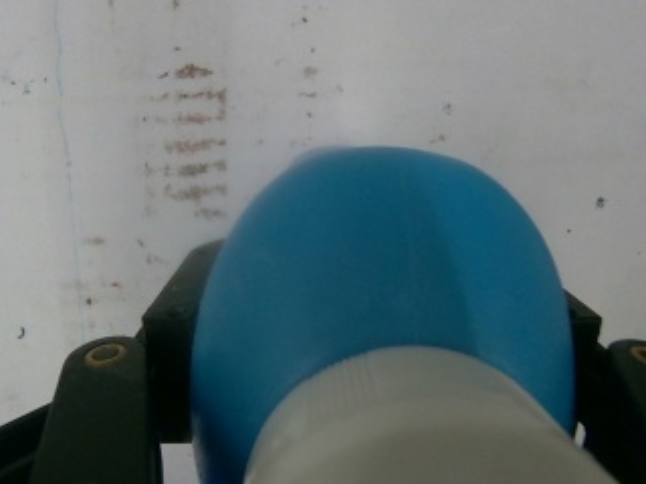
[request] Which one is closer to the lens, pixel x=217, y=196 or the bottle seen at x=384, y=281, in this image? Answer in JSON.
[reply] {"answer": "bottle seen at x=384, y=281"}
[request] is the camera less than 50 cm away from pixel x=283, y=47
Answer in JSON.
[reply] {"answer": true}
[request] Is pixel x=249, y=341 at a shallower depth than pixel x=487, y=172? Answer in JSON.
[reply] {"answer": true}
